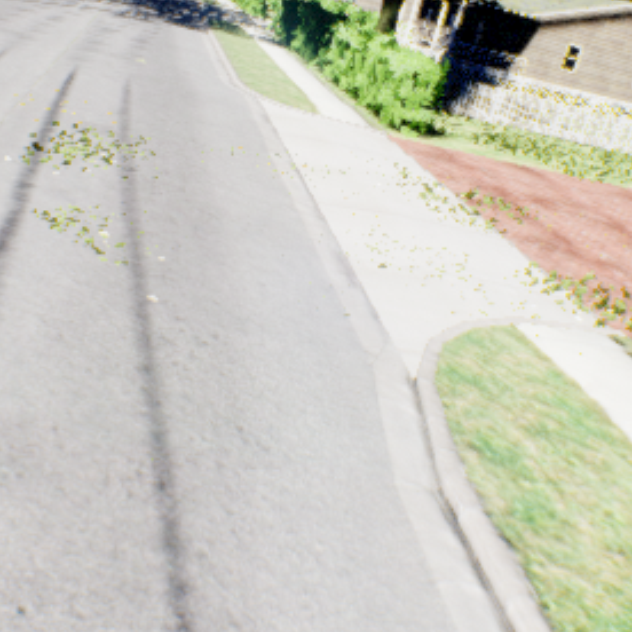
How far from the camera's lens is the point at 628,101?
42.9m

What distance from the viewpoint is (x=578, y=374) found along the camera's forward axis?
771 centimetres

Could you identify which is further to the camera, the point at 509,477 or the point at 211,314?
the point at 211,314

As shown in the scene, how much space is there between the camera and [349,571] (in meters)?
4.67

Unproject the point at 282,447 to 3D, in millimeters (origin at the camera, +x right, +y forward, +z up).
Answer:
(-235, 5485, -863)

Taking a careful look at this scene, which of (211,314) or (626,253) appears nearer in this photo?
(211,314)

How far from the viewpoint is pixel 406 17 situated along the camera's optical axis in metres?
68.2

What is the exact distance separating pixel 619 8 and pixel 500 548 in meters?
43.2

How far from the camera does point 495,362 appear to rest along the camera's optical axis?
7.42m

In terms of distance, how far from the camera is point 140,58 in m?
18.9

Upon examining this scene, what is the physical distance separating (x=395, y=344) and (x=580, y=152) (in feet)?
63.6

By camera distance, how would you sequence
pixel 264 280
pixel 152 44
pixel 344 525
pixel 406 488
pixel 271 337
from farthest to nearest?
pixel 152 44, pixel 264 280, pixel 271 337, pixel 406 488, pixel 344 525

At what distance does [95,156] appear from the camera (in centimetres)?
1017

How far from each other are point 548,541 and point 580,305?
5218mm

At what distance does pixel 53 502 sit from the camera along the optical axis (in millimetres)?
4462

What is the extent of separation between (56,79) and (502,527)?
40.9ft

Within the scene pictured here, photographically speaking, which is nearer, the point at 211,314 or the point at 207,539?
the point at 207,539

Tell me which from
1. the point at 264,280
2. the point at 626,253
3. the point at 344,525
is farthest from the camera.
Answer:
the point at 626,253

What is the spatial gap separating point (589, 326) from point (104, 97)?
968 centimetres

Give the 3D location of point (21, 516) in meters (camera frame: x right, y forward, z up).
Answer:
(-1.61, 4.31, -1.03)

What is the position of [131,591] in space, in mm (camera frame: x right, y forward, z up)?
(-938, 4105, -1337)

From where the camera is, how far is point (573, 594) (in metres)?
4.85

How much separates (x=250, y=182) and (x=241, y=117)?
4677mm
